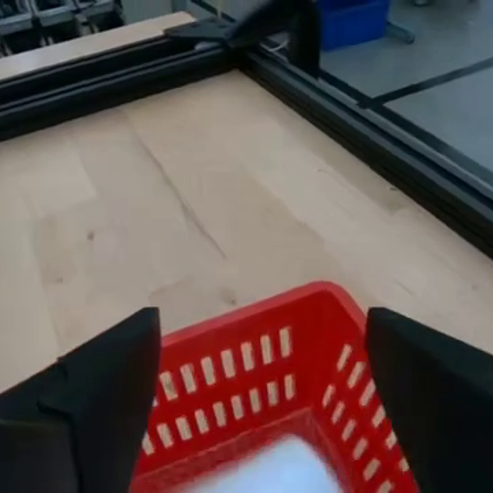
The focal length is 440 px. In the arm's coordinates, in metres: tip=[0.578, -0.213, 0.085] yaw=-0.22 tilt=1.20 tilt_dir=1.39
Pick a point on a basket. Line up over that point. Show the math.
Basket: pixel (251, 370)
Going straight down, the gripper lands at: (269, 451)
Error right in the picture ≈ -0.004 m
Error up in the picture ≈ 0.013 m
Picture right, in the arm's axes = (cos(yaw), sin(yaw)) = (cos(-0.22), sin(-0.22)) = (0.976, -0.218)
Picture up, in the arm's axes = (-sin(yaw), cos(yaw)) = (0.218, 0.976)
Move = error right × picture right + error up × picture up = -0.004 × (0.976, -0.218) + 0.013 × (0.218, 0.976) = (-0.001, 0.014) m
Target = tip + move = (0.578, -0.213) + (-0.001, 0.014) = (0.577, -0.199) m
Distance to move = √((-0.001)² + 0.014²) = 0.014 m
Lined up to begin with (within 0.02 m)? 0.014 < 0.02, so yes
